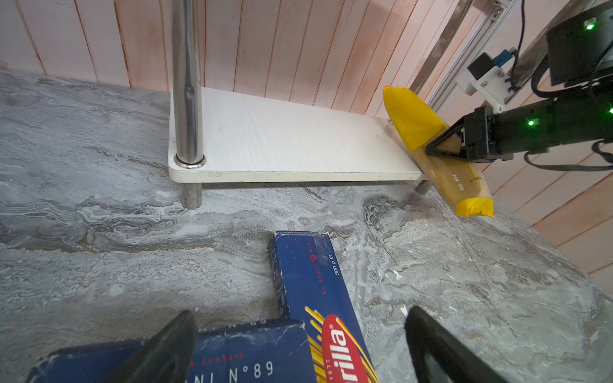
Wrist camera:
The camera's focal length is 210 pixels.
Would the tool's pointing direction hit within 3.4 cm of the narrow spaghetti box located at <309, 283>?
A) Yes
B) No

B

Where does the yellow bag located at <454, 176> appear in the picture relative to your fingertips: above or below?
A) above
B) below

A

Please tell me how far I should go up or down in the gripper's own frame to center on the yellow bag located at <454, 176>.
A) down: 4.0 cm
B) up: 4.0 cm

A

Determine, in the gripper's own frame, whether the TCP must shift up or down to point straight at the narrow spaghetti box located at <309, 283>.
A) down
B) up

A

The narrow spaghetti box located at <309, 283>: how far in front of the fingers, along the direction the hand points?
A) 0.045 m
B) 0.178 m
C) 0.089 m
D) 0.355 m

C

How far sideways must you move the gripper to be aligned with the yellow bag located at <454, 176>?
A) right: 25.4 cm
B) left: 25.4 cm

A

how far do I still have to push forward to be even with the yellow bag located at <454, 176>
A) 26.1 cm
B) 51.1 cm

A

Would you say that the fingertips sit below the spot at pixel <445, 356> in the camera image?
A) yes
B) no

B

